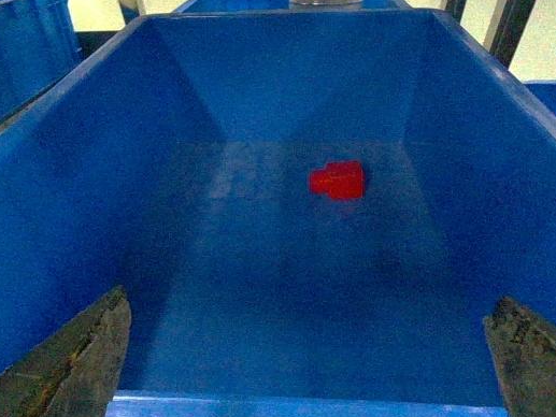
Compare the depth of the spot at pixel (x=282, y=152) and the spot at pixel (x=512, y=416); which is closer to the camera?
I'd say the spot at pixel (x=512, y=416).
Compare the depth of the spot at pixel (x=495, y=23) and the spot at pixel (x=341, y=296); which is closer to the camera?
I'd say the spot at pixel (x=341, y=296).
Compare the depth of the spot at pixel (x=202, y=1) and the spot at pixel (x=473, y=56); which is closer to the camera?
I'd say the spot at pixel (x=473, y=56).
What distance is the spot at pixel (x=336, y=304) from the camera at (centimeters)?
Approximately 37.5 cm.
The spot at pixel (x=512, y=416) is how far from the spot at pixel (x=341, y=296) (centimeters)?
Close to 29.1 cm.
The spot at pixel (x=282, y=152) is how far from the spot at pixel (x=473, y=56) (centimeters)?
Just about 26.9 cm.
